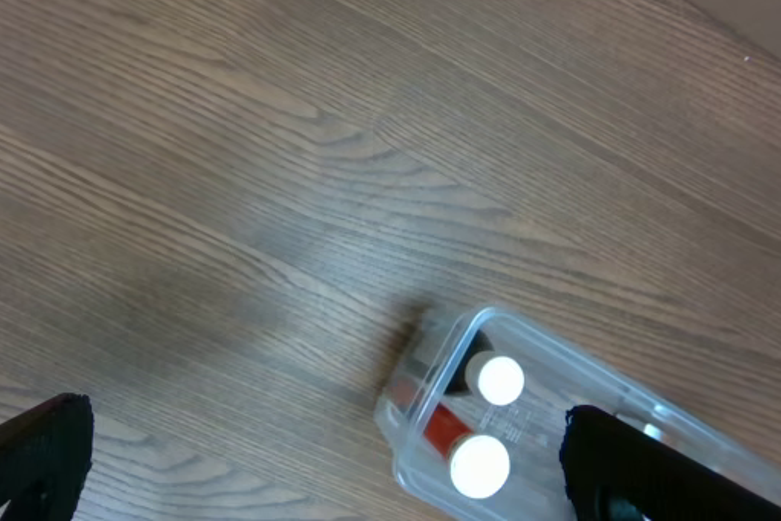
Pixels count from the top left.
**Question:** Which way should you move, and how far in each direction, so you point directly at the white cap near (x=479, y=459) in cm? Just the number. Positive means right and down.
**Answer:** (8.4, 15.2)

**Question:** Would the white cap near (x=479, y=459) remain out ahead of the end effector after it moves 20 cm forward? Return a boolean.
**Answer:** false

